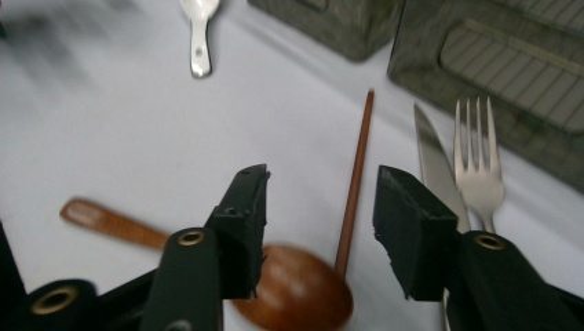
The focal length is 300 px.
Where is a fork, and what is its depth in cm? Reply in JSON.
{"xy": [480, 181], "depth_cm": 17.0}
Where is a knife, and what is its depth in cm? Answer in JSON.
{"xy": [437, 171], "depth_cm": 17.9}
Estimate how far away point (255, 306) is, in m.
0.138
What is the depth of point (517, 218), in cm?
16.1
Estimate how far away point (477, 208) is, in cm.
16.3
